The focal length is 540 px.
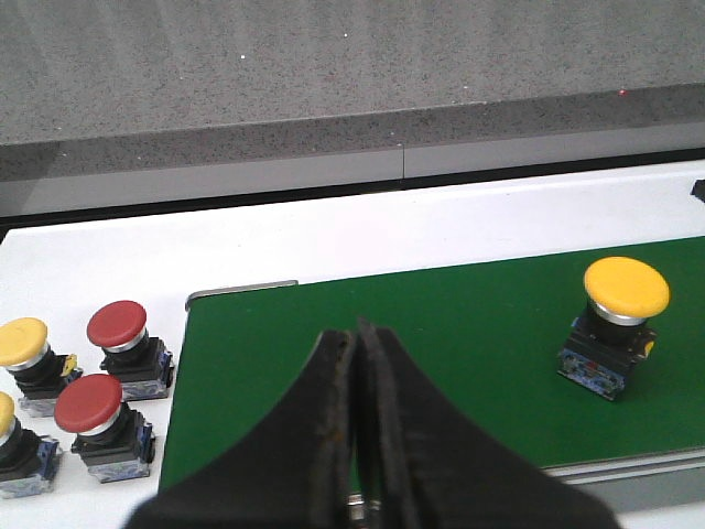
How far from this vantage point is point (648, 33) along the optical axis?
0.589m

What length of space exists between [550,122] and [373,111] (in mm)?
173

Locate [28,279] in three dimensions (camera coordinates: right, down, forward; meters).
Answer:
(-0.299, 0.036, 0.500)

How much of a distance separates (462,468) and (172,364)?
0.386 metres

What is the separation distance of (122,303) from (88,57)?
0.396 meters

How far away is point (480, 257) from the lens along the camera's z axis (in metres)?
0.487

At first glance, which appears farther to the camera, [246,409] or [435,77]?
[435,77]

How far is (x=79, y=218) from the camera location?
0.565m

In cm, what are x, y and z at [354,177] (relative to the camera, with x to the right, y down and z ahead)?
(0.1, -6.5, 56.3)

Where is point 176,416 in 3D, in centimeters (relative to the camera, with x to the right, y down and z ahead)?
(-10.1, 10.1, 31.2)

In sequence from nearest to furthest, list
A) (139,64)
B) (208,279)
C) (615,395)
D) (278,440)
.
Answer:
(278,440) → (615,395) → (208,279) → (139,64)

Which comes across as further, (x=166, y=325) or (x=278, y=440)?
(x=166, y=325)

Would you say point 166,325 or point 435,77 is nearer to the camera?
point 166,325

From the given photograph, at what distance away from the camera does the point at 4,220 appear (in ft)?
1.850

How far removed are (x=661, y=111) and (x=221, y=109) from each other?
425 millimetres

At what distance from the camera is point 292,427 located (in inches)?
3.01

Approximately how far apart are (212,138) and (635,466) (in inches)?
16.40

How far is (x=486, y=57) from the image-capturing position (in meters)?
0.569

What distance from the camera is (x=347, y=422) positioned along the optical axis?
9.2 cm

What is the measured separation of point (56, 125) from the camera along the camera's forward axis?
20.35 inches

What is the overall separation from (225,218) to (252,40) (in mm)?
237

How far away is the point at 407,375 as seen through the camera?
0.095 meters

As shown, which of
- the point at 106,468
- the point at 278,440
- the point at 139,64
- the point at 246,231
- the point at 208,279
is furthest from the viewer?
the point at 139,64
